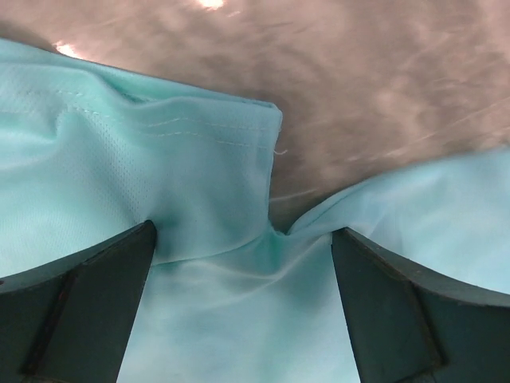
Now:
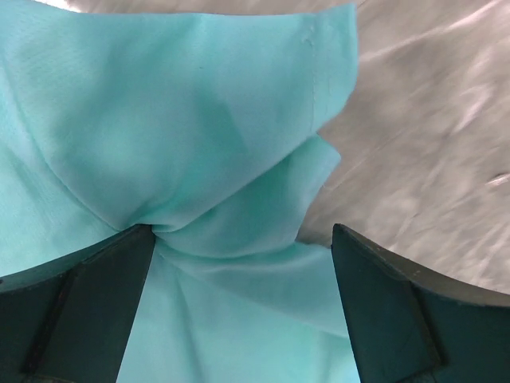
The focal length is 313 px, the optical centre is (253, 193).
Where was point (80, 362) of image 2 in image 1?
on the gripper
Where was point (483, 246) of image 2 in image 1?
out of view
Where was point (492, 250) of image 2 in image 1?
out of view
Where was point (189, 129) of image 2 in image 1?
out of view
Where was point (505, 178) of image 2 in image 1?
out of view
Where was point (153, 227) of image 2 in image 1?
moved
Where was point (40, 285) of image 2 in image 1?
on the gripper
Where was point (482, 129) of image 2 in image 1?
out of view
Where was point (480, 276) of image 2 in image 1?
out of view
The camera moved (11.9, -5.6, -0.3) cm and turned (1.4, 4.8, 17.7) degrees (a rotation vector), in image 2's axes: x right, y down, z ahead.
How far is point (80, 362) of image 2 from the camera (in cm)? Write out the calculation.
Same point in image 1: it moves with the camera, so can't triangulate
Depth ≈ 8.8 cm
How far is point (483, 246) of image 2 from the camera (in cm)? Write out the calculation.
Same point in image 1: out of view, so can't triangulate
Depth ≈ 23.3 cm
